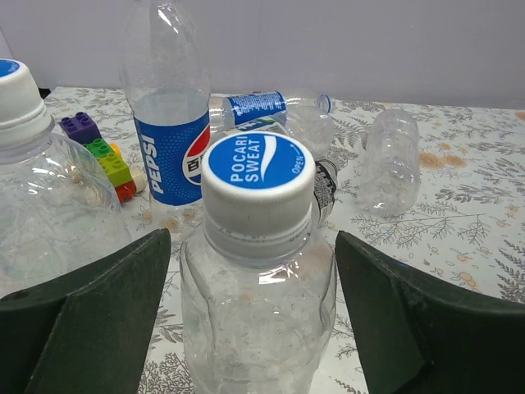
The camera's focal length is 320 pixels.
### If the cap at (25, 116) were nudged slightly to the left from the camera's view, would the cap at (25, 116) and the Pepsi bottle at (165, 81) end up further apart or closer together?
(a) closer together
(b) further apart
b

### For a narrow frame that holds only half the photo, right or left, which half should go in so the Pepsi bottle at (165, 81) is included?
(a) right
(b) left
b

### Were the two exactly the same model, which would appear tinier in this gripper's view, the Pepsi bottle at (165, 81) or the cap at (25, 116)?
(a) the Pepsi bottle
(b) the cap
a

### On which side should I place a label so it sits over the cap at (25, 116), left or right?
(a) left
(b) right
a

